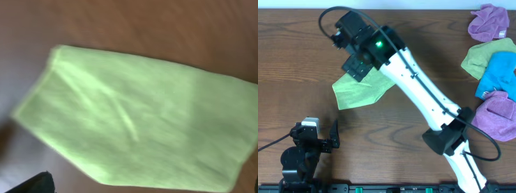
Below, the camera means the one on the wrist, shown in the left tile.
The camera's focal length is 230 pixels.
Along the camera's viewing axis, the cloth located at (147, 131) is 315 millimetres out.
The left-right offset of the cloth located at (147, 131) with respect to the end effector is 7 millimetres left.
